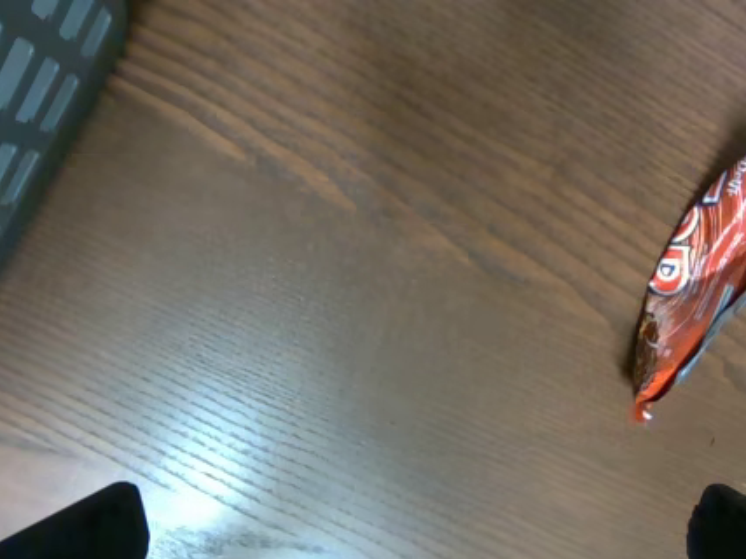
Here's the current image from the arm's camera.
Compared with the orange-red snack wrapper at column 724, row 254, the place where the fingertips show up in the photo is lower.
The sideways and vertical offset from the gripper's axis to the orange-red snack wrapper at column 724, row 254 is 17 cm right and 4 cm down.
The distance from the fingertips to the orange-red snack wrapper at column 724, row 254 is 29 cm.
